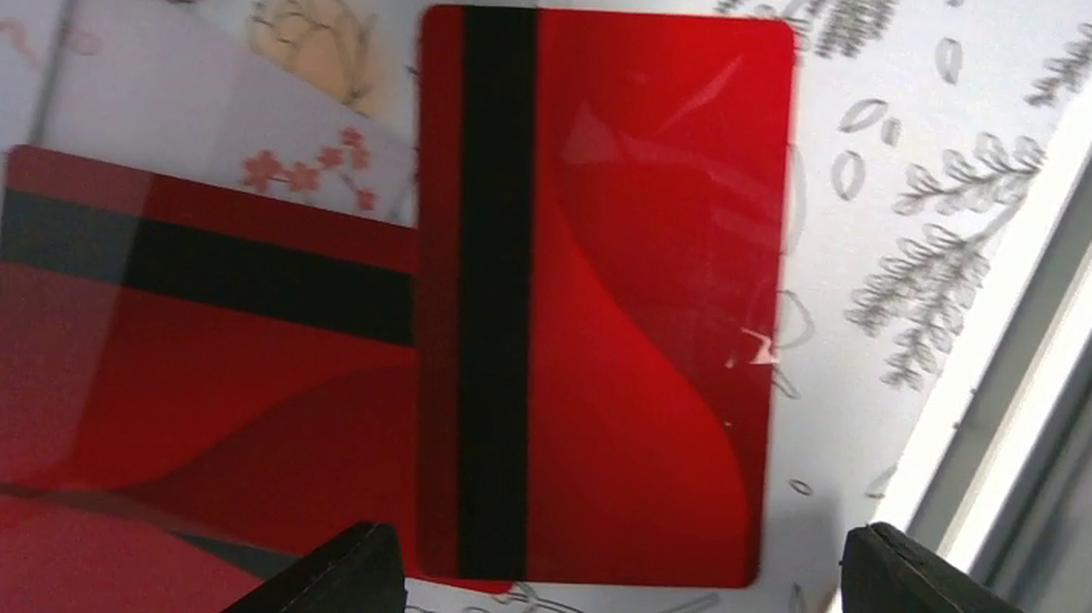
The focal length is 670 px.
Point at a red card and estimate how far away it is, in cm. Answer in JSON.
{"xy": [603, 117], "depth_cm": 9.6}
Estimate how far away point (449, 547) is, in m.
0.104
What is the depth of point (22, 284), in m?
0.100
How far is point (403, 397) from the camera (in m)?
0.101
